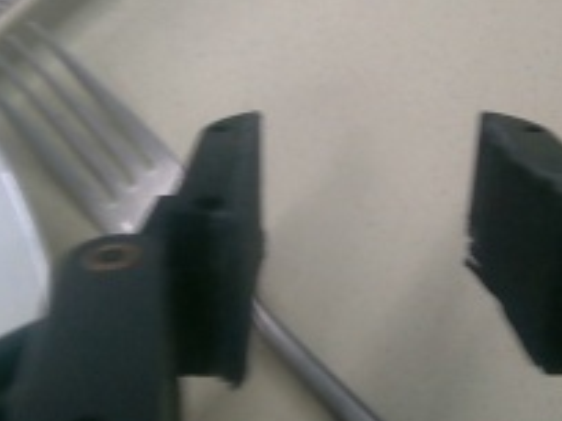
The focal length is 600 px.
- Compute the depth of the fork at 119,166 in camera coordinates.
- 144 mm.
- Compute the depth of the surface at 86,262 in camera coordinates.
- 78 mm.
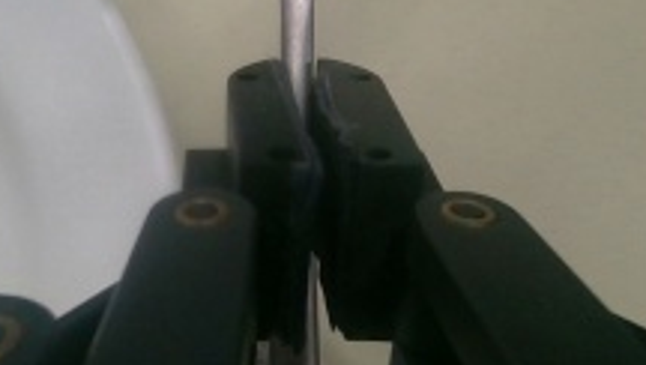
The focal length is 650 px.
- Compute the depth of the tray at 638,46 in camera coordinates.
- 195 mm.
- Compute the depth of the surface at 294,151 in camera coordinates.
- 87 mm.
